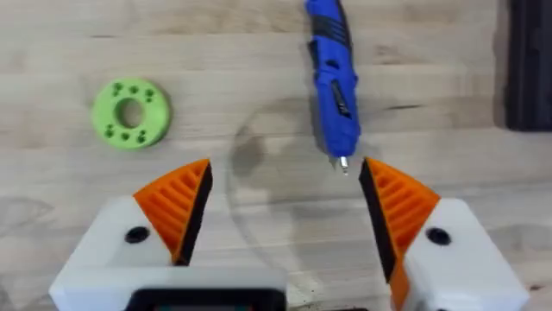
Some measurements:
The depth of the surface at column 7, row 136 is 15.5in.
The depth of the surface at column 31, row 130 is 15.6in.
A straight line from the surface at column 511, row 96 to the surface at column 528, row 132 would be 2.1in long.
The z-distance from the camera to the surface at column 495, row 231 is 17.2in.
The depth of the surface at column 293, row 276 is 16.7in.
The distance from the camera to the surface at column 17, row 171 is 15.6in.
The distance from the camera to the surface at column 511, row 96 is 16.4in.
